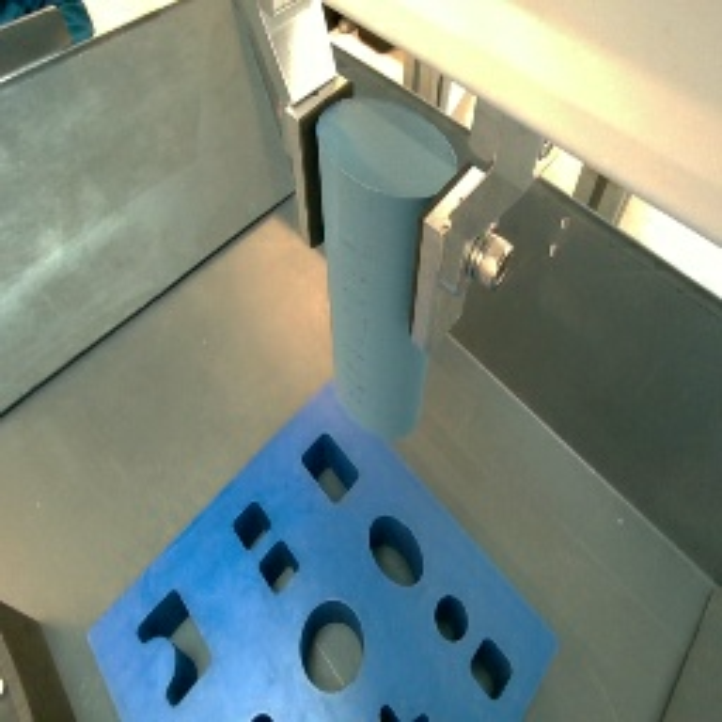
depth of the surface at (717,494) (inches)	13
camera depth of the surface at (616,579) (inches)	14
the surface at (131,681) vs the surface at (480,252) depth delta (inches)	7
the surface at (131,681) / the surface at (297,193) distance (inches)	11
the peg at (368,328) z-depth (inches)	5
